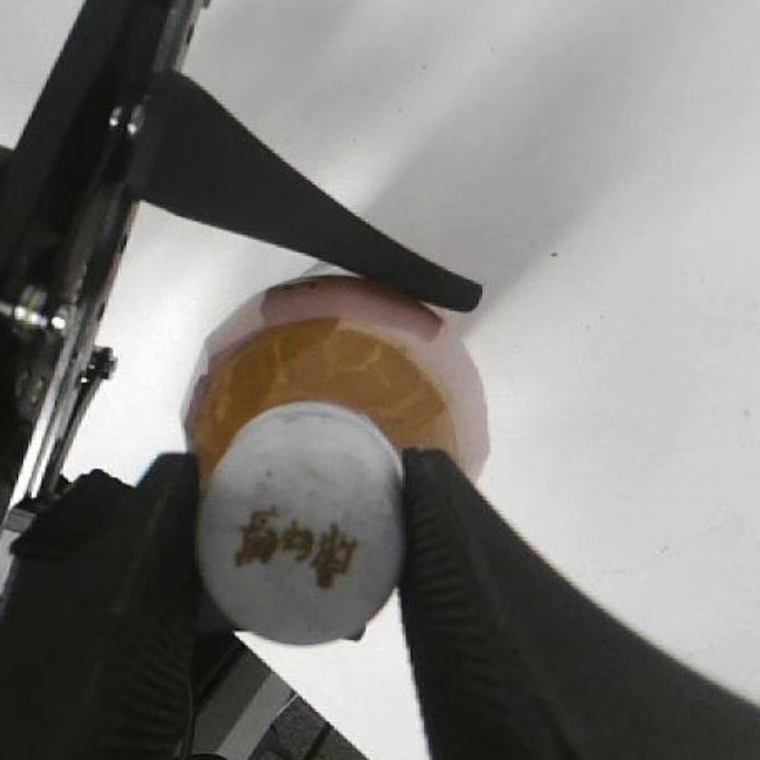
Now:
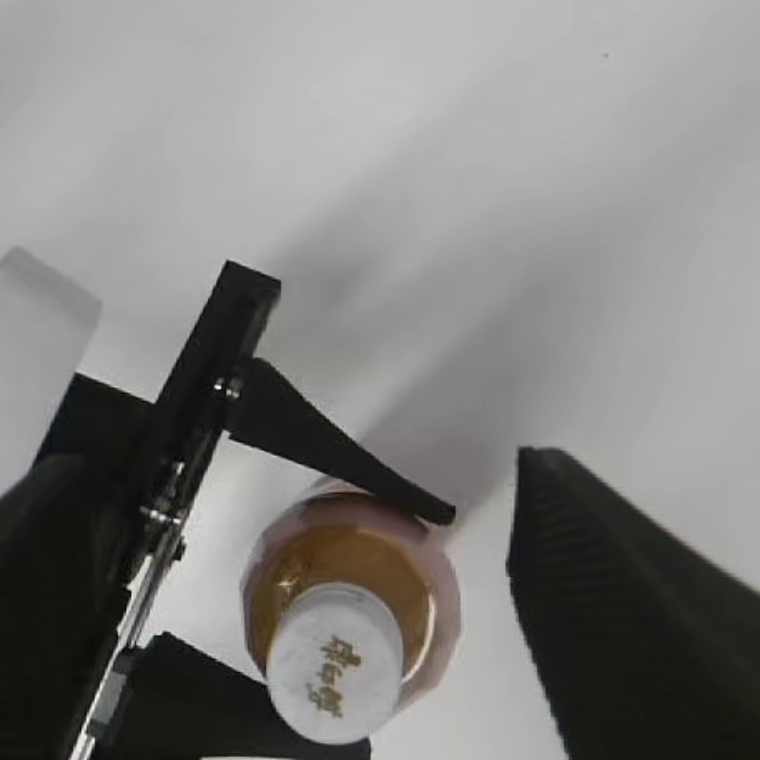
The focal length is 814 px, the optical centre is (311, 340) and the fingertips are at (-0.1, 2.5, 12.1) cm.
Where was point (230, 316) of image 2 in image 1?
[129, 17]
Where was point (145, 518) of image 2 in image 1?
[8, 319]
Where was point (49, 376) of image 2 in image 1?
out of view
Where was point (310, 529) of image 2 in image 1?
[270, 329]
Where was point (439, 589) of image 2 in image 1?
[460, 398]
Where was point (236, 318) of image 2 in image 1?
[141, 20]
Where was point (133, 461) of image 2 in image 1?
out of view
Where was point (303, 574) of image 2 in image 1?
[261, 390]
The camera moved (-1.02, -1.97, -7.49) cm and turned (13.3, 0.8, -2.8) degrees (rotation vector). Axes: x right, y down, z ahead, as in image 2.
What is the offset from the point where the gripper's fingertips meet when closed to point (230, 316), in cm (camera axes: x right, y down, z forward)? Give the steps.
Match in image 1: (129, 17)
Lens distortion: small
Without the rotation = (129, 17) rotated by (-13.3, -0.8, 2.8) degrees = (139, 212)
Parallax in y = 212 - 316 = -104 px
Pixels from centre = 212 - 340 = -128 px
Depth = (focal length * move down - pixels from centre * move ahead) / parallax = (814 * (-1.97) - (-128) * (-7.49)) / (-104) = (-1603.58 - 958.72) / (-104) = -2562.3 / (-104) = 24.6 cm
Right of the camera = (x - centre x) * depth / focal length = (230 - 311) * 24.6 / 814 = -2.4 cm
Down from the camera = (y - centre y) * depth / focal length = (316 - 340) * 24.6 / 814 = -0.7 cm
From the fingertips = (right, down, depth) - fingertips = (-2.4, -0.7, 24.6) - (-0.1, 2.5, 12.1) = (-2.3, -3.2, 12.5) cm
Between the fingers? no
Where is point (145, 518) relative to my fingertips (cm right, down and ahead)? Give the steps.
Match in image 1: (8, 319)
Lens distortion: small
Without the rotation = (8, 319) rotated by (-13.3, -0.8, 2.8) degrees = (-14, 495)
Parallax in x = -14 - 145 = -159 px
Pixels from centre = -14 - 311 = -325 px
Depth = (focal length * move right - pixels from centre * move ahead) / parallax = (814 * (-1.02) - (-325) * (-7.49)) / (-159) = (-830.28 - 2434.25) / (-159) = -3264.53 / (-159) = 20.5 cm
Right of the camera = (x - centre x) * depth / focal length = (145 - 311) * 20.5 / 814 = -4.2 cm
Down from the camera = (y - centre y) * depth / focal length = (518 - 340) * 20.5 / 814 = 4.5 cm
From the fingertips = (right, down, depth) - fingertips = (-4.2, 4.5, 20.5) - (-0.1, 2.5, 12.1) = (-4.1, 2.0, 8.4) cm
Between the fingers? no
